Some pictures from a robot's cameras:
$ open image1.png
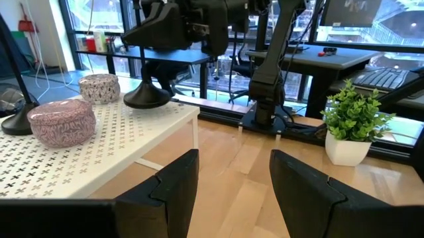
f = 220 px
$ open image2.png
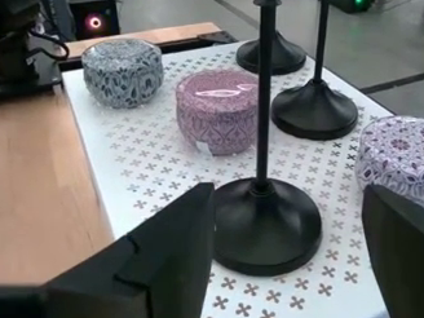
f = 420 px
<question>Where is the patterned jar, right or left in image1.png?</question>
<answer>left</answer>
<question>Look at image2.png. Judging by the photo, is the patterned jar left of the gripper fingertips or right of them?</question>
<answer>right</answer>
